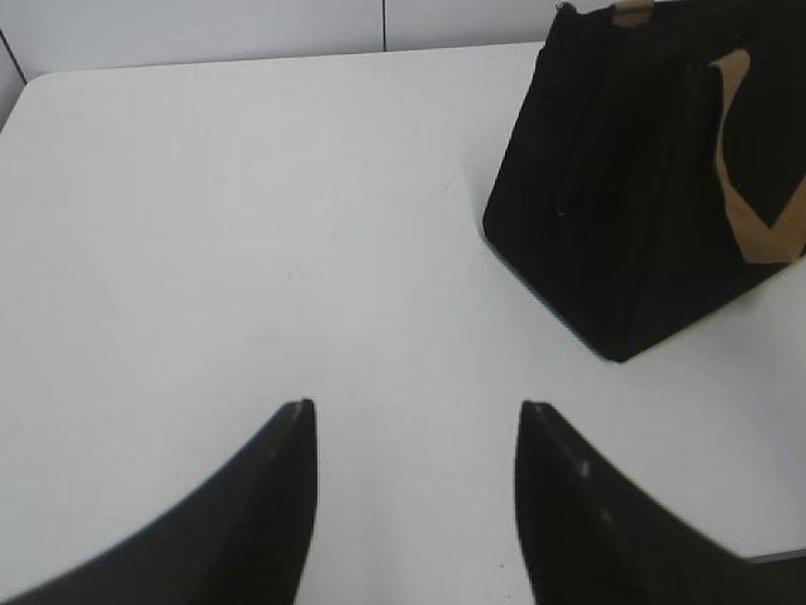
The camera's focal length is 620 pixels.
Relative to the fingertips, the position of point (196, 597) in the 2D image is lower.
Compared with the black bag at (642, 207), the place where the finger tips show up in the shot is lower.
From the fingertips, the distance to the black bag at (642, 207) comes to 26.1 centimetres.
